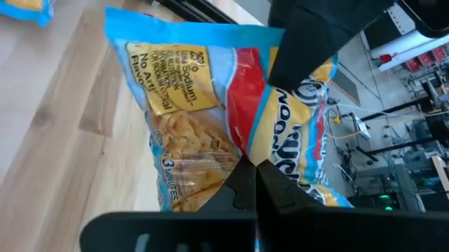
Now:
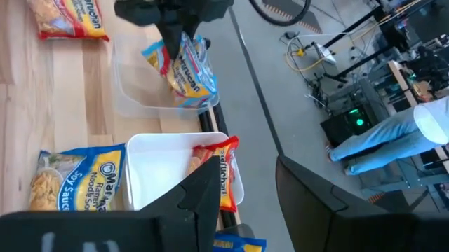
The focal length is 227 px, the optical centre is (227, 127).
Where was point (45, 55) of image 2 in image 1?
hidden
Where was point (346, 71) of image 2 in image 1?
[379, 150]
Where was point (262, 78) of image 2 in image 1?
hidden
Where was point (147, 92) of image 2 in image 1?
hidden
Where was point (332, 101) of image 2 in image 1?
[360, 177]
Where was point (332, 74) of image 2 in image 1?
[364, 149]
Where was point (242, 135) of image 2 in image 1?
hidden
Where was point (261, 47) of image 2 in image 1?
hidden
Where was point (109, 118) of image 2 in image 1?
hidden
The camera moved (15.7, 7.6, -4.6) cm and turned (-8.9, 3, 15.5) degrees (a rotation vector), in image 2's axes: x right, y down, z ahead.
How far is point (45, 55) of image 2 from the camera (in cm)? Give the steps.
Same point in image 1: hidden, so can't triangulate
Depth by eye ≈ 38.6 cm
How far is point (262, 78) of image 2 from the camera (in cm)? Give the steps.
Same point in image 1: hidden, so can't triangulate
Depth by eye ≈ 217.0 cm
